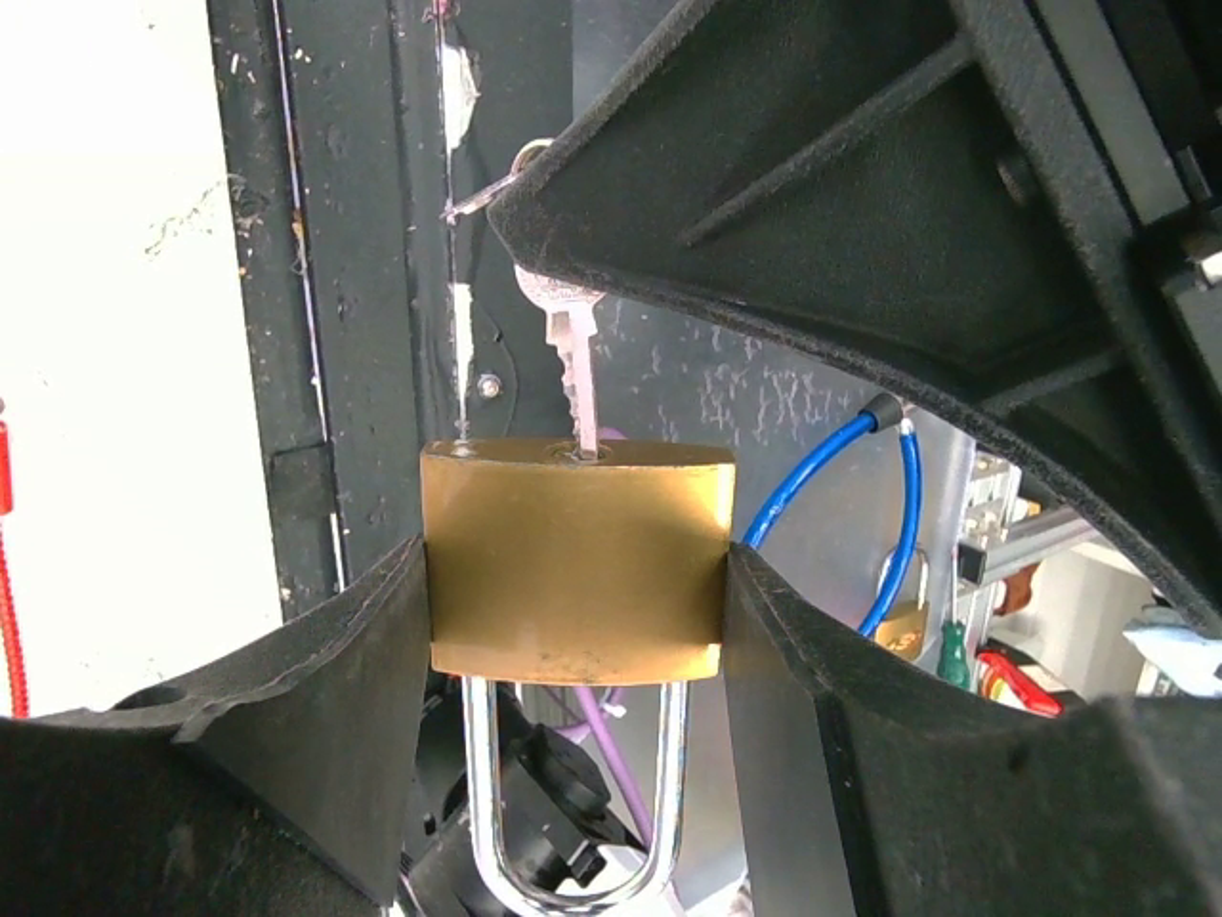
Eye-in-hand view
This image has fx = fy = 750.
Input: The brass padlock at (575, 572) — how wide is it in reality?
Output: 53 mm.
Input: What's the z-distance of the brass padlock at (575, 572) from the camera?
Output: 131 mm.
